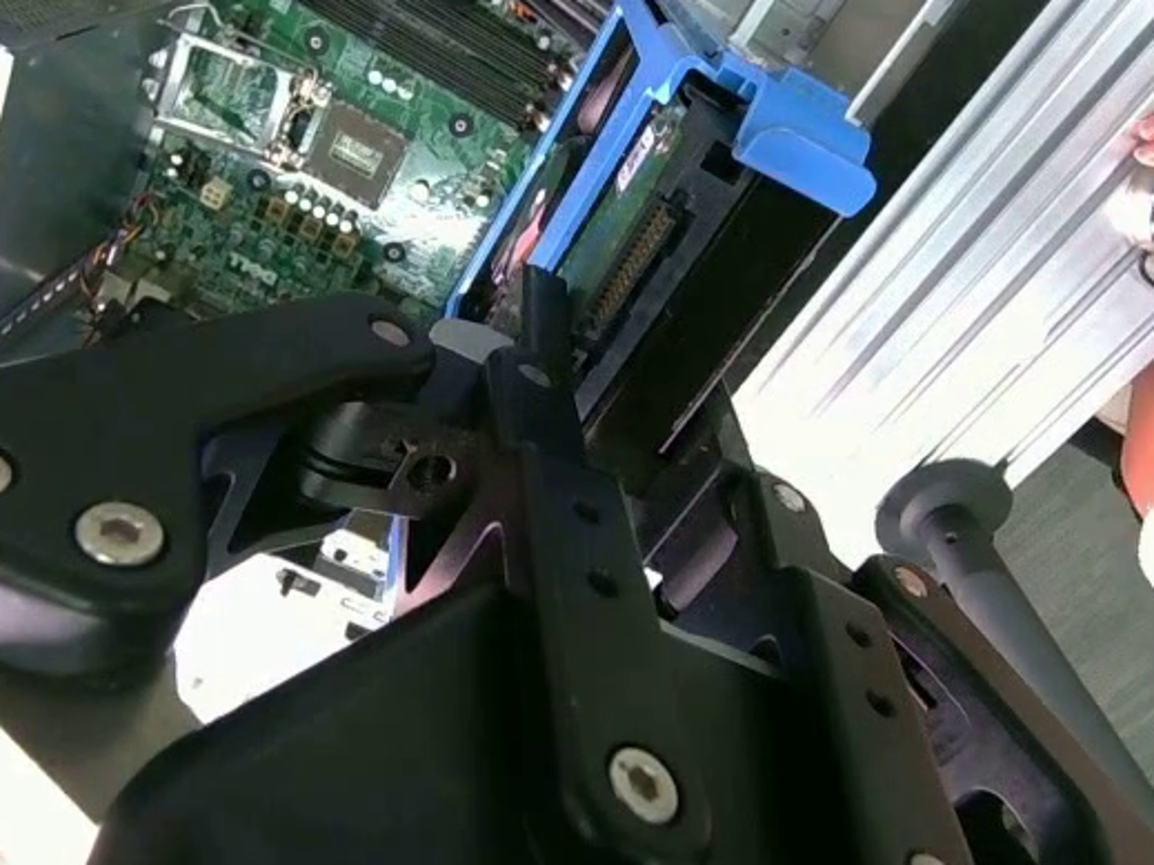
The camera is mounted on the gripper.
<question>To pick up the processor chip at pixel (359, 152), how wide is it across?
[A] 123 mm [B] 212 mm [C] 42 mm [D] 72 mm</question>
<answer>C</answer>
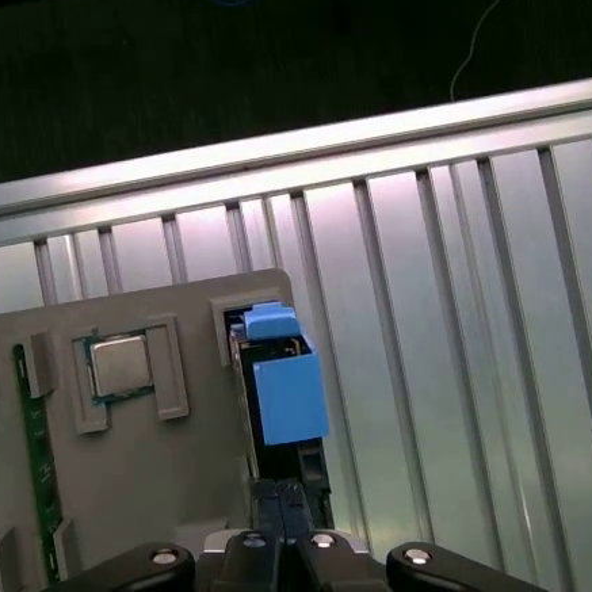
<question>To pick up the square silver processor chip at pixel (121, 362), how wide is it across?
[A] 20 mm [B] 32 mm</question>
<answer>B</answer>
